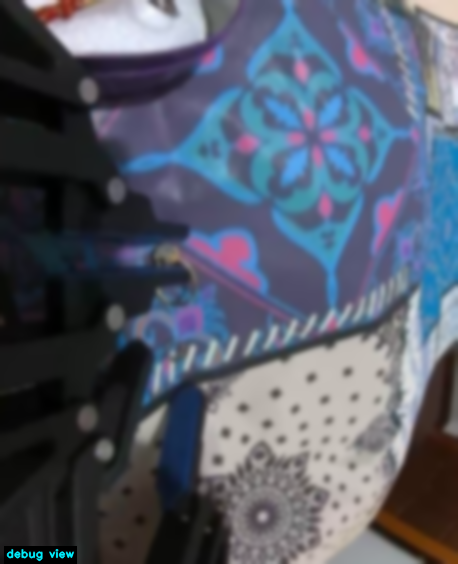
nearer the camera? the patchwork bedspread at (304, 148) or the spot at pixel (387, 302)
patchwork bedspread at (304, 148)
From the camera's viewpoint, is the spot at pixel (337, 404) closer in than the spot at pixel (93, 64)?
no
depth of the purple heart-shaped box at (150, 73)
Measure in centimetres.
8.5
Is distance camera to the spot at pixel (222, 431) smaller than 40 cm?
yes
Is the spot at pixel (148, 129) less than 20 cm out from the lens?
yes
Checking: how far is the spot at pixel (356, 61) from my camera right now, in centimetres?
12.9
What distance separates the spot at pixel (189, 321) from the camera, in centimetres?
14.2
